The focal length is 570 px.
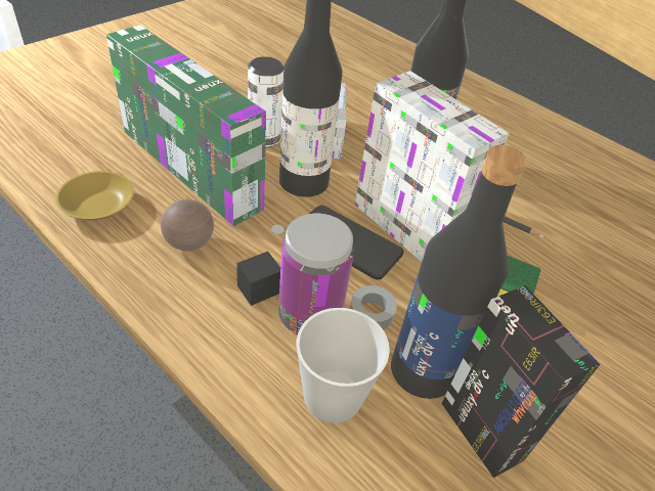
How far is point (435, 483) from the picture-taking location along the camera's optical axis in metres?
0.560

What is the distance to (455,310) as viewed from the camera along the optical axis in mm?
515

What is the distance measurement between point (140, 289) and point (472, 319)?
39.8 centimetres

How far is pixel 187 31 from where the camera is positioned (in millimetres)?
1170

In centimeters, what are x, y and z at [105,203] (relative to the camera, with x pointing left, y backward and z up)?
(30.6, -78.7, 5.9)

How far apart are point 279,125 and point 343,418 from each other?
0.492 meters

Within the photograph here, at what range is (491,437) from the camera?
55.1 centimetres

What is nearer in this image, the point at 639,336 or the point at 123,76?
the point at 639,336

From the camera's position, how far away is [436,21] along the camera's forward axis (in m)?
0.770

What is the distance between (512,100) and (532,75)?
166.6 cm

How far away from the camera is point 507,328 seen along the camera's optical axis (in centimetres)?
48.4

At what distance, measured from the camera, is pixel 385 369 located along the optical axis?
2.119 ft

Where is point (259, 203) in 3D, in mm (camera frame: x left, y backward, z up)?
(95, -795, 59)

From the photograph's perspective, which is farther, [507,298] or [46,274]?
[46,274]

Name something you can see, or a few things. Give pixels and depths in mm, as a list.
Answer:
- can (267, 93): 842 mm
- ball (186, 225): 698 mm
- bowl (94, 195): 795 mm
- jar (313, 268): 582 mm

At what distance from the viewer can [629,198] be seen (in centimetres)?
91.3

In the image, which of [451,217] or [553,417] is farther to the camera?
[451,217]

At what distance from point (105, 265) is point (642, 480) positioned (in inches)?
25.64
